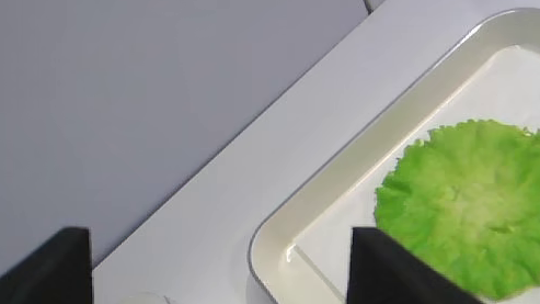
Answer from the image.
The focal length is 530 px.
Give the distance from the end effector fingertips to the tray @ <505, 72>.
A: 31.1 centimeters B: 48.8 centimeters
A

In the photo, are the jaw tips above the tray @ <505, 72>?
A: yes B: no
B

